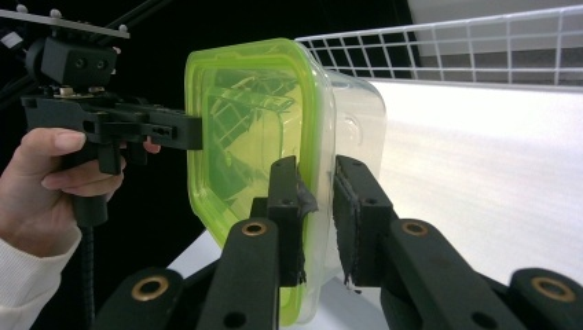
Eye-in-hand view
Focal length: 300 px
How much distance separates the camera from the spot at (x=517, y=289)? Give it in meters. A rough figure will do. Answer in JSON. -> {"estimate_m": 0.05}
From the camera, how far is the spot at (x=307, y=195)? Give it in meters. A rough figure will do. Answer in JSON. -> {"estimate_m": 0.09}
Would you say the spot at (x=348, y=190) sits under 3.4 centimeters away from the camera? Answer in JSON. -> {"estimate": false}
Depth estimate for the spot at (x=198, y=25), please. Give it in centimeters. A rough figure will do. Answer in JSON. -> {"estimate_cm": 105}
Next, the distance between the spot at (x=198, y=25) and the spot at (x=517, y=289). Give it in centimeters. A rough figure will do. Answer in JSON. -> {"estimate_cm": 118}
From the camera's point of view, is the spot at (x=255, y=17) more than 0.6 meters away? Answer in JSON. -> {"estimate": true}
